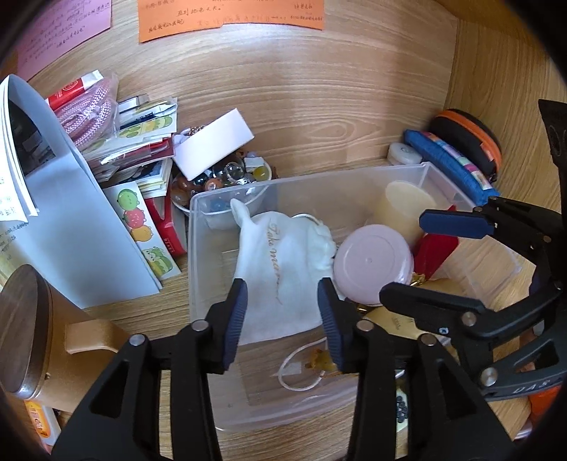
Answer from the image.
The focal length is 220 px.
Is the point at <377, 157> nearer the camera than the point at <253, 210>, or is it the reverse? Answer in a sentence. In the comparison between the point at <377, 157> and the point at <253, 210>, the closer to the camera is the point at <253, 210>.
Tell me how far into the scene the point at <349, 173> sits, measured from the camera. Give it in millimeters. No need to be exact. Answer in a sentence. The point at <349, 173> has a depth from the camera of 185 millimetres.
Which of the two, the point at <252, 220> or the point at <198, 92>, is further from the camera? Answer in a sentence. Depth comparison of the point at <252, 220> and the point at <198, 92>: the farther is the point at <198, 92>.
